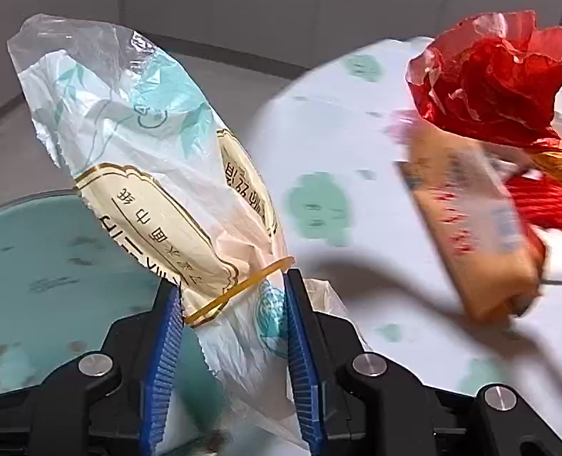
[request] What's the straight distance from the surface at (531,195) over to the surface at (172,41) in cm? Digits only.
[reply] 165.5
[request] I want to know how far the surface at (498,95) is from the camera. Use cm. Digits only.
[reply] 14.2
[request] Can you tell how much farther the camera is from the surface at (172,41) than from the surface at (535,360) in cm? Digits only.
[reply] 141.5
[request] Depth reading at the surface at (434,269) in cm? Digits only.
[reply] 26.9
